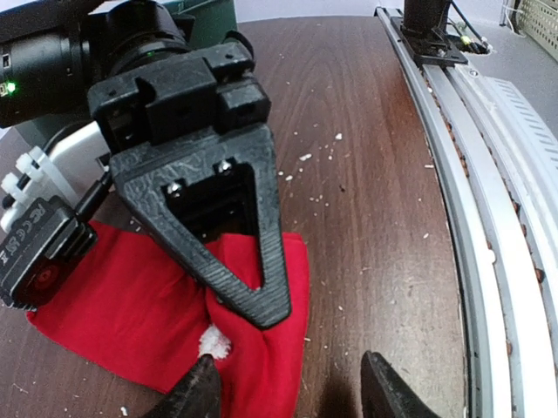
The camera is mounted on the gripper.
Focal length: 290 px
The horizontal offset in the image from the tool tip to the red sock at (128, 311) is 3.4 in to the left.
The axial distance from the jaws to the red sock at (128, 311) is 1.5 in.
